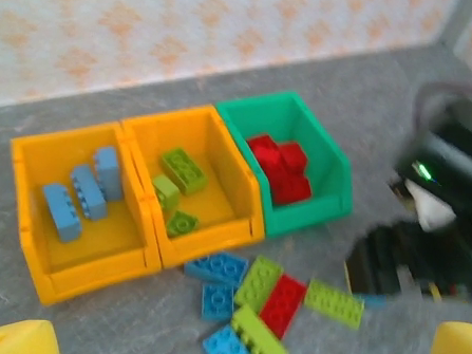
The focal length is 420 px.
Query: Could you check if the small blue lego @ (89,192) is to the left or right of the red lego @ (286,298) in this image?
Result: left
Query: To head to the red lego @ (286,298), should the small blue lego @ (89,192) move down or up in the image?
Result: down
